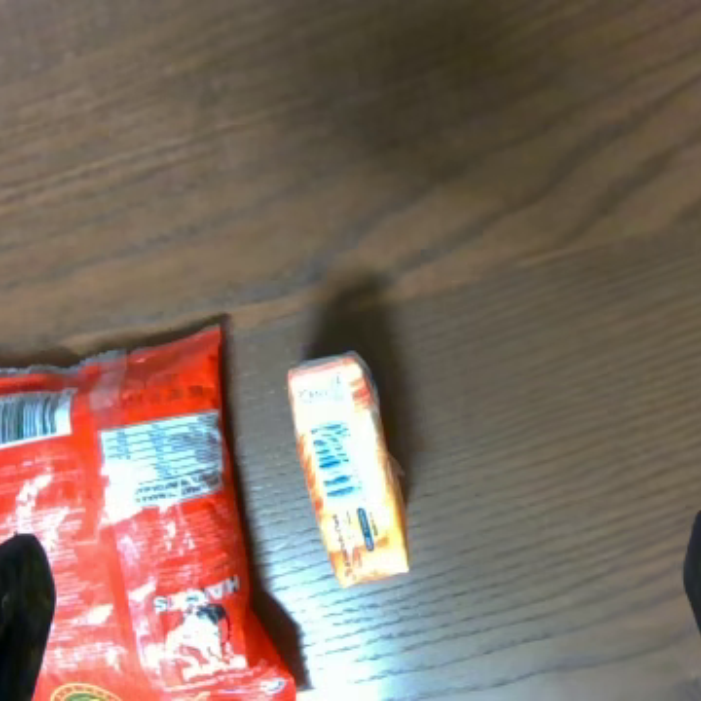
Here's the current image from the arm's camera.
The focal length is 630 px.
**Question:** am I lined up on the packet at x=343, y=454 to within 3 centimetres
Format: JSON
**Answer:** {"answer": false}

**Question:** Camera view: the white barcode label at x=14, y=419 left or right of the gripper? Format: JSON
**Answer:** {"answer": "left"}

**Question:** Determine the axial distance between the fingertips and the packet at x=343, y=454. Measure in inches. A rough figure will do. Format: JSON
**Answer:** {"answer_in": 4}

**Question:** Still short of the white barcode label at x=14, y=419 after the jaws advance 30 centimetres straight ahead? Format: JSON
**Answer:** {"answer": false}

